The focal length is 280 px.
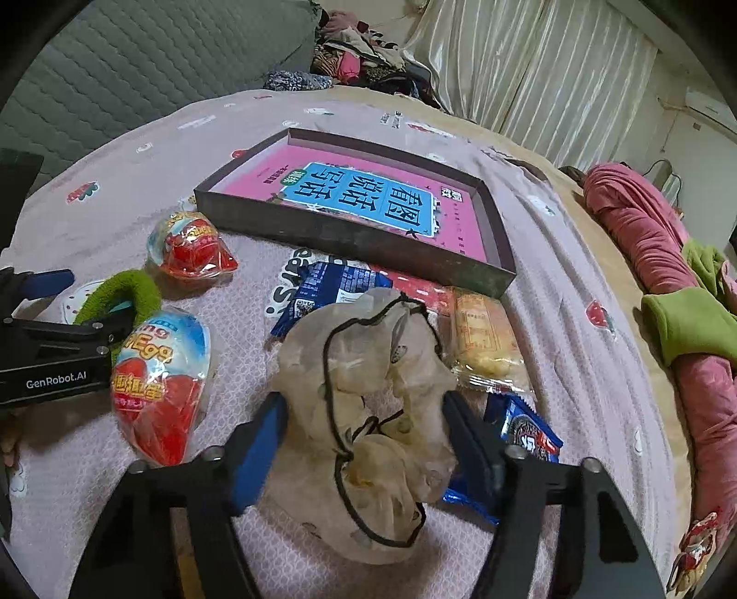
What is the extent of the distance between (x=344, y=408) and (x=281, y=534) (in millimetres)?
68

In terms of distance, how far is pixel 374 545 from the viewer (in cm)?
8.1

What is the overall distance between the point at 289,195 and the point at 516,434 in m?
0.288

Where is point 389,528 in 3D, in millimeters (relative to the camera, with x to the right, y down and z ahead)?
(9, 75, 83)

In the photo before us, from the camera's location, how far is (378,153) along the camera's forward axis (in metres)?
0.357

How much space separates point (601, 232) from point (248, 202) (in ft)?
2.758

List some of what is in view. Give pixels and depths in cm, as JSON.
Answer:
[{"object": "shallow dark cardboard box lid", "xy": [359, 240], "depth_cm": 22.0}, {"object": "yellow wafer pack", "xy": [484, 341], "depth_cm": 15.3}]

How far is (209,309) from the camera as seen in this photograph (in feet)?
0.532

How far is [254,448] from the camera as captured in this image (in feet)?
0.246

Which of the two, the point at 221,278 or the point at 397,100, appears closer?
the point at 221,278

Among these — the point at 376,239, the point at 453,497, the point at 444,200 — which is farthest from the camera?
the point at 444,200

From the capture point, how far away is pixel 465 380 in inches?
5.63

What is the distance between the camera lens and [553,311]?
0.776 feet

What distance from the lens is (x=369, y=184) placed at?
31.5cm

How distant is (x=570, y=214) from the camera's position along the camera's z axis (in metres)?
0.520

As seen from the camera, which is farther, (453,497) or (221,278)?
(221,278)

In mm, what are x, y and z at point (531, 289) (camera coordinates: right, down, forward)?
(167, -33, 249)

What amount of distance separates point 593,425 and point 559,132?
289.6 cm
